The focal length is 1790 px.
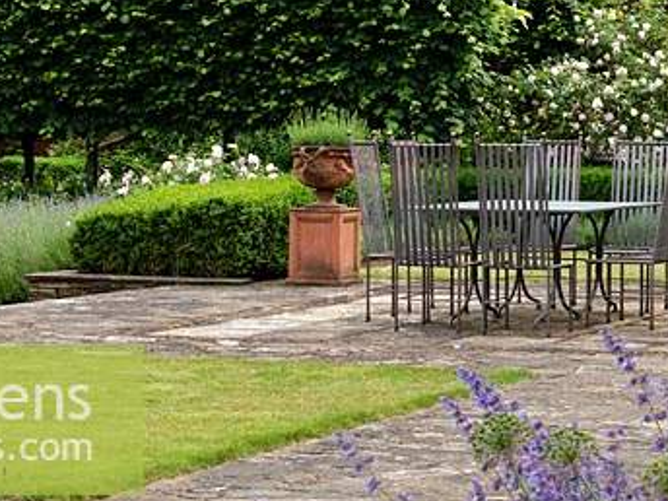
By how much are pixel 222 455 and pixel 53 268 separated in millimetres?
7405

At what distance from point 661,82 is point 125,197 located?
5302mm

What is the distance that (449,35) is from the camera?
14.9 m

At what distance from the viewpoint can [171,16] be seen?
15.8 m

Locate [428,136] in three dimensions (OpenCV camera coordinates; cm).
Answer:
(78, -94, 1481)

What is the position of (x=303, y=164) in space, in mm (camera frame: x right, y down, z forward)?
(-199, -577, 12068)

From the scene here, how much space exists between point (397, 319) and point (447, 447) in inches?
148

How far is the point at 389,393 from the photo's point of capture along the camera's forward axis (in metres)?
7.09

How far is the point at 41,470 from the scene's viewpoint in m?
5.65

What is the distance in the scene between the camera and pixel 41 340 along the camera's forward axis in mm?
8968

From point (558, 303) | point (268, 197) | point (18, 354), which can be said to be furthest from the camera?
point (268, 197)

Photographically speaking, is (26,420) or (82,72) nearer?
(26,420)

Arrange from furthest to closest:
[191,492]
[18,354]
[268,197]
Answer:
[268,197], [18,354], [191,492]

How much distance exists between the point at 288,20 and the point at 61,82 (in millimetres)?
2247

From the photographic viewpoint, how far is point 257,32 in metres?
15.4

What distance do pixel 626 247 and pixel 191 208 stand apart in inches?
148

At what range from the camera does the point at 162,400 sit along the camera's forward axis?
694 centimetres

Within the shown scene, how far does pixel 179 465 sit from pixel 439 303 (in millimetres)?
5362

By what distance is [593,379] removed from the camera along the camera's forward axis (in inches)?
291

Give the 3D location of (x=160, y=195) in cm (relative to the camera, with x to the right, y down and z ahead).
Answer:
(-123, -39, 1284)

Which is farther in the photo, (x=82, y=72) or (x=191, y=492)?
(x=82, y=72)

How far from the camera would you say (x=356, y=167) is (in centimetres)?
937

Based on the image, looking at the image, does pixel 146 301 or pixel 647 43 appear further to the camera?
pixel 647 43
